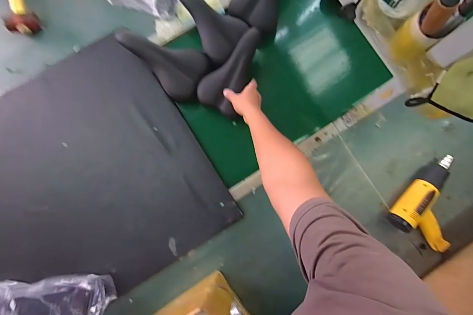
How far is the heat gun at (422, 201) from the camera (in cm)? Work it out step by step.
Opposite edges: (446, 154), (443, 252)
Physical span ≈ 29.1 cm
Span in the image = √((446 − 443)² + (252 − 154)²) = 98 px
Focal length ≈ 260 px
Depth = focal length × physical span / span in the image = 260 × 29.1 / 98 = 77.2 cm
